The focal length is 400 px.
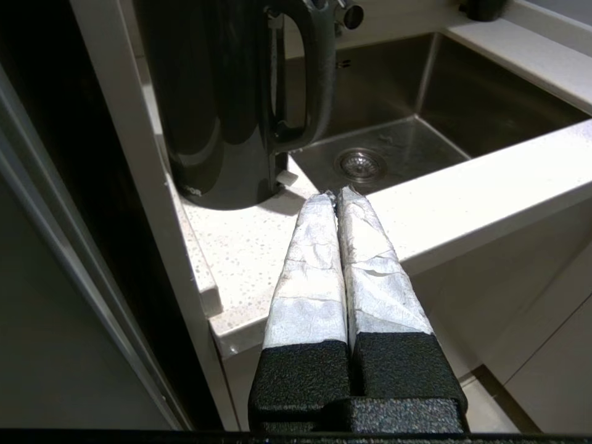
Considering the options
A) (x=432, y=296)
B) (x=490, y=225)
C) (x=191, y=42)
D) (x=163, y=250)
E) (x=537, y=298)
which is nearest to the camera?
(x=163, y=250)

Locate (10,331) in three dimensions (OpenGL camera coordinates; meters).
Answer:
(-0.101, -0.039, -0.141)

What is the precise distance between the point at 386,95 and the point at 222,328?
0.76 meters

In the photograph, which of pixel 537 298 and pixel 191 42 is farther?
pixel 537 298

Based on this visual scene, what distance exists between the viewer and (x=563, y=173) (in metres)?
0.52

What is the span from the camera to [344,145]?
92.0 centimetres

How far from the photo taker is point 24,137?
0.16m

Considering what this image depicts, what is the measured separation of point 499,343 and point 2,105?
1.14 m

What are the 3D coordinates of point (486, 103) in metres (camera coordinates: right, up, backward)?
(0.394, 0.244, -0.826)

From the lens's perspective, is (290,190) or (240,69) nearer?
(240,69)

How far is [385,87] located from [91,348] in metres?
0.88

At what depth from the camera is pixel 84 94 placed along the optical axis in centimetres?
19.9

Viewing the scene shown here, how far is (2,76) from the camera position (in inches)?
6.25

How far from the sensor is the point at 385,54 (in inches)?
33.73

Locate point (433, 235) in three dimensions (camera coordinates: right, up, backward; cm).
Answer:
(15.0, -1.5, -43.5)

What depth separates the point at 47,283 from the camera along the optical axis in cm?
13.7

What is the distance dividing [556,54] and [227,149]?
0.74 m

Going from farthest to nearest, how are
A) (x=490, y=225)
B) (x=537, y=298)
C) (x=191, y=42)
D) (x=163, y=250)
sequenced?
(x=537, y=298) > (x=490, y=225) > (x=191, y=42) > (x=163, y=250)

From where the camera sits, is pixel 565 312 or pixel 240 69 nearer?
pixel 240 69

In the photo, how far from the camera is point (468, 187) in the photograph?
49.2cm

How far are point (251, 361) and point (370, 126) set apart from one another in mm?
693

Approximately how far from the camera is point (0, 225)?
0.377 feet

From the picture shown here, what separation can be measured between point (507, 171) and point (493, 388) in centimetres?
89.3
